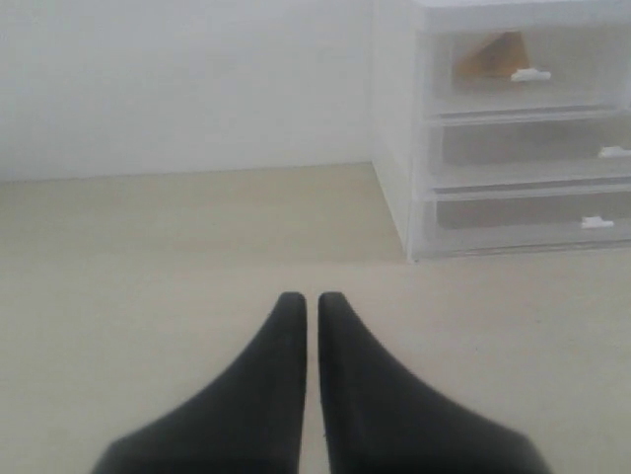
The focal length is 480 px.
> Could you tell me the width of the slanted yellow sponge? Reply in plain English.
About 3.0 centimeters across.
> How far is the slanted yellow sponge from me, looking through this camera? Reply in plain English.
Depth: 39.3 centimeters.
